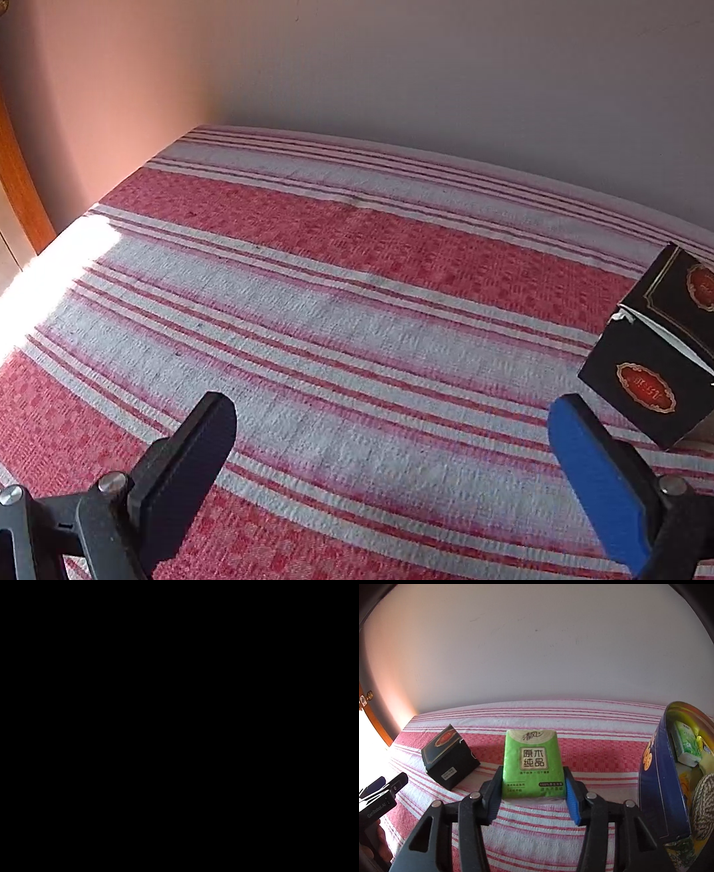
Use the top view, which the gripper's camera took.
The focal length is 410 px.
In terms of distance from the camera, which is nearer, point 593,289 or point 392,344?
point 392,344

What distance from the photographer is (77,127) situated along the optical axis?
44.5 cm

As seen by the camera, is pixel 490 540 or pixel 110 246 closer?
pixel 490 540

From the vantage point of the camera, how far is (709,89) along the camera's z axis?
7.03 inches

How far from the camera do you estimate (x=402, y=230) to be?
0.23m

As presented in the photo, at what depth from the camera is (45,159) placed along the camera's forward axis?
527 mm

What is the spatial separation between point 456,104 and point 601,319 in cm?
18.9

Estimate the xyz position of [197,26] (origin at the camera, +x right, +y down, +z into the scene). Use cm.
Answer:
(-15.2, -23.9, 29.7)

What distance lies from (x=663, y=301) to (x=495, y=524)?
0.325 ft

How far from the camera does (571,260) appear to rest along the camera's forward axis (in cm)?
20.7

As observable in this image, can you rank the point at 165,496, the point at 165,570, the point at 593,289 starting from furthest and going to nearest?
the point at 593,289 > the point at 165,570 > the point at 165,496

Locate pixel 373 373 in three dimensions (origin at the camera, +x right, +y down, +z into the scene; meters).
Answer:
(0.006, 0.033, 0.161)

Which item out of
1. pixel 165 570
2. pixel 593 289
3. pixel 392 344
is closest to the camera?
pixel 165 570

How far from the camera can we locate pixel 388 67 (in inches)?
10.78

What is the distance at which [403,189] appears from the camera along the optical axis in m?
0.26

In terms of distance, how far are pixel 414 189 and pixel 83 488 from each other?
0.24 meters

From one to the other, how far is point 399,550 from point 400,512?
0.044 ft

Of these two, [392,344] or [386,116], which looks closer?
[392,344]

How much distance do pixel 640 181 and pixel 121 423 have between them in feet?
1.18

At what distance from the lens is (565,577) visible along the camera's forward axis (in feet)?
0.32

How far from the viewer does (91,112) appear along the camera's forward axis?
0.42 metres

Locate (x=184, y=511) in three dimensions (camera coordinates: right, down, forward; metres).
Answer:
(-0.040, 0.050, 0.077)

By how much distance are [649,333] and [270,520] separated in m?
0.14
